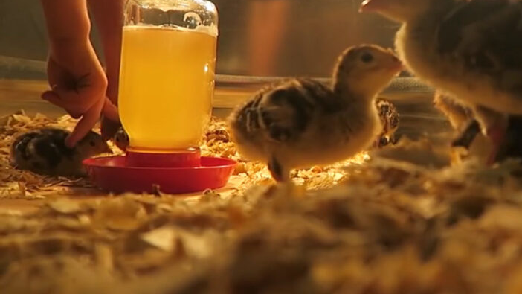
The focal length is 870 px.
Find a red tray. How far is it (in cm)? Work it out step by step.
Position in the image: (158, 176)
Opposite edges: (88, 174), (228, 176)
Apparent size = sqrt((228 - 88)^2 + (176 - 174)^2) = 140 px
Actual size: about 12.5 cm
Depth = focal length * actual size / apparent size = 870 * 12.5 / 140 = 77.7 cm
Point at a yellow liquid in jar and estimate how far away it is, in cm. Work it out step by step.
Position in the image: (166, 86)
Opposite edges: (160, 150), (169, 28)
Apparent size = sqrt((169 - 160)^2 + (150 - 28)^2) = 122 px
Actual size: about 12.1 cm
Depth = focal length * actual size / apparent size = 870 * 12.1 / 122 = 86.3 cm
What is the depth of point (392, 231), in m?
0.47
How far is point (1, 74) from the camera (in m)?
1.10
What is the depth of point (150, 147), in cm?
85.0
